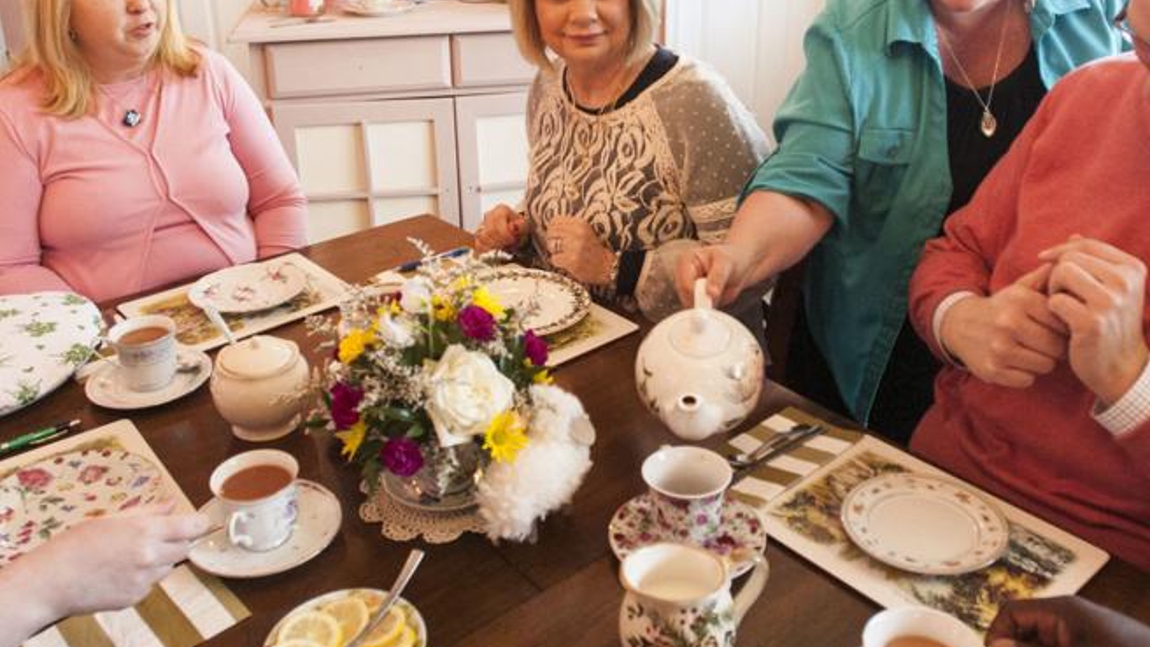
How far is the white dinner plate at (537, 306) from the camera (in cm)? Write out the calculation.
Edges: (482, 275), (584, 321)
Real span ≈ 17.4 cm
Apparent span = sqrt((584 - 482)^2 + (321 - 275)^2) = 112 px
Focal length ≈ 980 px
Depth = focal length * real span / apparent span = 980 * 17.4 / 112 = 152.2 cm
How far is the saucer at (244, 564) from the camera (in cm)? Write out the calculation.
Edges: (194, 567), (339, 499)
Real span ≈ 16.4 cm
Apparent span = sqrt((339 - 194)^2 + (567 - 499)^2) = 160 px
Depth = focal length * real span / apparent span = 980 * 16.4 / 160 = 100.4 cm
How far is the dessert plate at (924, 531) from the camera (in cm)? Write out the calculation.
Edges: (841, 505), (1008, 547)
Real span ≈ 17.9 cm
Apparent span = sqrt((1008 - 841)^2 + (547 - 505)^2) = 172 px
Depth = focal length * real span / apparent span = 980 * 17.9 / 172 = 102.0 cm
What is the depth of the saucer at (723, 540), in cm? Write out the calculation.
Edges: (608, 521), (766, 542)
Real span ≈ 16.0 cm
Apparent span = sqrt((766 - 608)^2 + (542 - 521)^2) = 159 px
Depth = focal length * real span / apparent span = 980 * 16.0 / 159 = 98.6 cm
